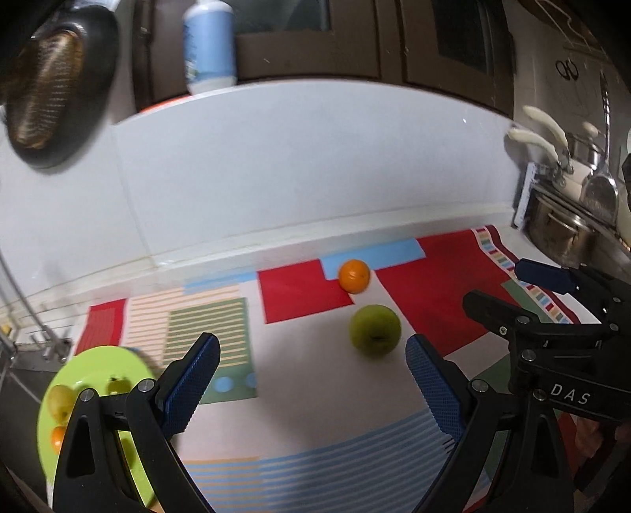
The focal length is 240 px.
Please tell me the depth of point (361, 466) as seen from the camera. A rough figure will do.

14 centimeters

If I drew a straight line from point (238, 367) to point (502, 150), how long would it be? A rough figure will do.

57 centimeters

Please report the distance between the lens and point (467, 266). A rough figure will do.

31 centimeters

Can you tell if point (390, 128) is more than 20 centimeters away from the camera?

yes

